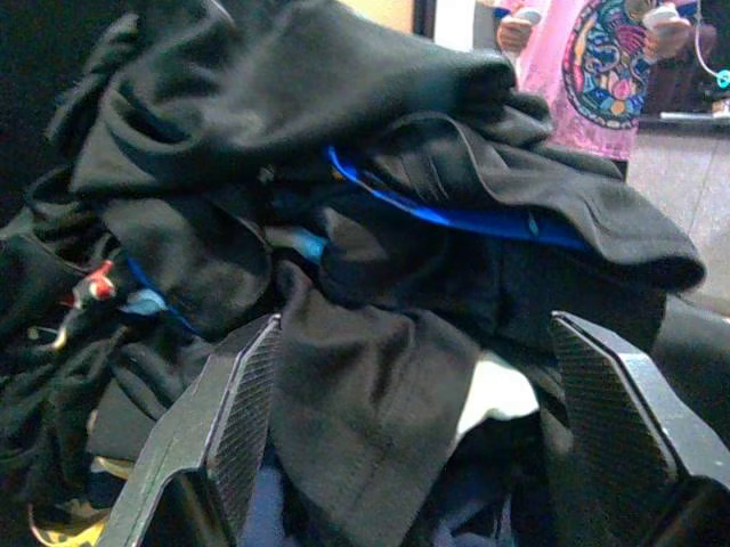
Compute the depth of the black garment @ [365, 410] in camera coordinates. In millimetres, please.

Approximately 147 millimetres.

